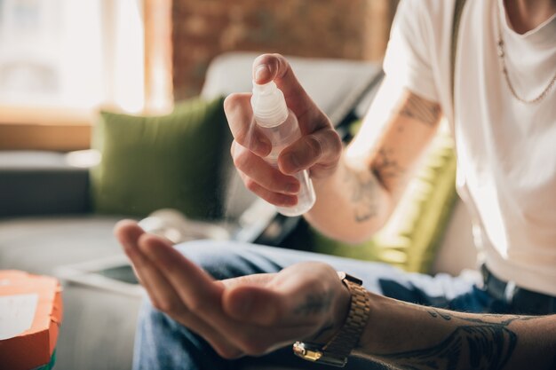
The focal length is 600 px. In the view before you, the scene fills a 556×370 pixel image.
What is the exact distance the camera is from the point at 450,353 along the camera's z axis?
22.6 inches

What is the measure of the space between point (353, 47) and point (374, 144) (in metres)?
2.19

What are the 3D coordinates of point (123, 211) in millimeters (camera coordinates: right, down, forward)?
(-448, 77, 1738)

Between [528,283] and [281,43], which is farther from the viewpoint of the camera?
[281,43]

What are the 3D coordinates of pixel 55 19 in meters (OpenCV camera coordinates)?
(-1.00, -0.75, 2.70)

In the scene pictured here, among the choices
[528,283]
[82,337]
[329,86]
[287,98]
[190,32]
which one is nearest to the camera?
[287,98]

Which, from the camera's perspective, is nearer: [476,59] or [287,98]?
[287,98]

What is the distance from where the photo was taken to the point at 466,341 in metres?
0.58

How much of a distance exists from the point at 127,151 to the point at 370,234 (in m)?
0.98

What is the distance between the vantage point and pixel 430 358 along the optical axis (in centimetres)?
57

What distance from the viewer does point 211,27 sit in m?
2.58

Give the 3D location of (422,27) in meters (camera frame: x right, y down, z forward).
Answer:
(0.22, -0.24, 0.90)

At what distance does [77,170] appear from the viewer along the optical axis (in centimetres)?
183

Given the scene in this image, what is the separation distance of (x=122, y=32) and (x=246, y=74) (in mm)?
1212

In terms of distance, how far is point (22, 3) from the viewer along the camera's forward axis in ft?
8.63

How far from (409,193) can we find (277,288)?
2.30 ft

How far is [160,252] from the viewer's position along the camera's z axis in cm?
43

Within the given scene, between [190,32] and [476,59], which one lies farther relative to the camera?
[190,32]

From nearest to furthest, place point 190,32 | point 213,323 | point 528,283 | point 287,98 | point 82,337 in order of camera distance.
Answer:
point 213,323 < point 287,98 < point 528,283 < point 82,337 < point 190,32

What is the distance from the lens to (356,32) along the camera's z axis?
303cm

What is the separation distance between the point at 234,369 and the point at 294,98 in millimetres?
324

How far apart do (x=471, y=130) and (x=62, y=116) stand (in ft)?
6.80

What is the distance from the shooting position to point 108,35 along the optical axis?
8.91 ft
